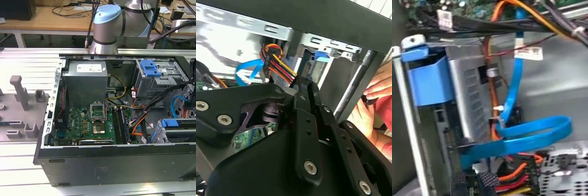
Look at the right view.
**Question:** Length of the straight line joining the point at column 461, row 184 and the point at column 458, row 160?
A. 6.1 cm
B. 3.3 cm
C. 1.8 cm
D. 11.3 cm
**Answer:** A

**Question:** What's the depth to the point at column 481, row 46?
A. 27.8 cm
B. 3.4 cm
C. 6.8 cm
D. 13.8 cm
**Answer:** A

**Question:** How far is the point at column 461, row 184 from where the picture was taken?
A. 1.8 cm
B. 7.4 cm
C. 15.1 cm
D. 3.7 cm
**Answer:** C

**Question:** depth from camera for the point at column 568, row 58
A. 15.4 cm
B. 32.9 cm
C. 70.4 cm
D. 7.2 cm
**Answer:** B

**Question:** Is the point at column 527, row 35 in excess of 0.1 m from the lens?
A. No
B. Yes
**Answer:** B

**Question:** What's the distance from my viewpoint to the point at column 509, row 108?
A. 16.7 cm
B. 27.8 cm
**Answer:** B

